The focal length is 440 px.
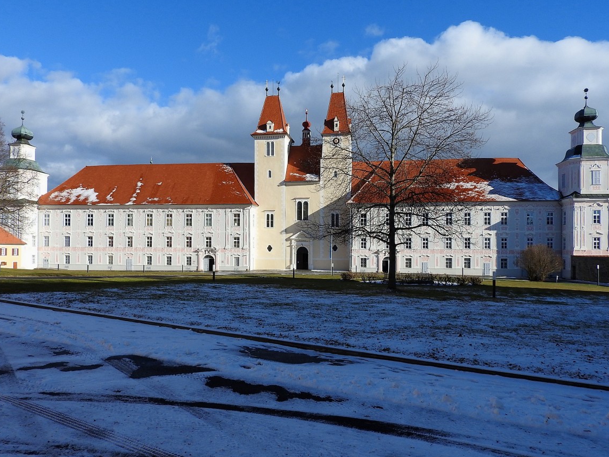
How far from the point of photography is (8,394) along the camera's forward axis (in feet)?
20.8

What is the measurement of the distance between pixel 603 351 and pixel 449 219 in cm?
1549

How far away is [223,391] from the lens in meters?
6.63

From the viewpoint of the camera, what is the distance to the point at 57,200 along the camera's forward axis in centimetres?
5454

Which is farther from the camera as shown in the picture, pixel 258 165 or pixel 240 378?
pixel 258 165

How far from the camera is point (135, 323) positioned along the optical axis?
12425mm

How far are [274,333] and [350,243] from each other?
127ft

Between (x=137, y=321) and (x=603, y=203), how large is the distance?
1931 inches

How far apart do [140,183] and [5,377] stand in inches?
1999

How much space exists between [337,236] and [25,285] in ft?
57.3

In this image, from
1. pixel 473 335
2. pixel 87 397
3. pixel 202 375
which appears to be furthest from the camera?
pixel 473 335

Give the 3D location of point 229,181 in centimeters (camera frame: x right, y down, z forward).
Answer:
(-907, -570, 5368)

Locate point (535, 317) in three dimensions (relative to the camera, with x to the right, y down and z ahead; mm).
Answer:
(7781, 2976, 14872)

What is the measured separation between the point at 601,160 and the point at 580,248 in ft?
30.7

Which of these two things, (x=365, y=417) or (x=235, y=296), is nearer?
(x=365, y=417)

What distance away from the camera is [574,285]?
35.8 m

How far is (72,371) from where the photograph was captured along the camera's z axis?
753 cm

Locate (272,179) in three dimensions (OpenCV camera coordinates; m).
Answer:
(-3.78, -5.80, 52.20)

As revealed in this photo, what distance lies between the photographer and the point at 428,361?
27.9ft

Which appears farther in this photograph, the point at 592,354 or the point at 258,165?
the point at 258,165

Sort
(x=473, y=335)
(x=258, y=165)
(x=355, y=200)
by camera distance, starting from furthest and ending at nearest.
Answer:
1. (x=258, y=165)
2. (x=355, y=200)
3. (x=473, y=335)

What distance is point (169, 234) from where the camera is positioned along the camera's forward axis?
2070 inches

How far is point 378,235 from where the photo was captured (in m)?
25.5
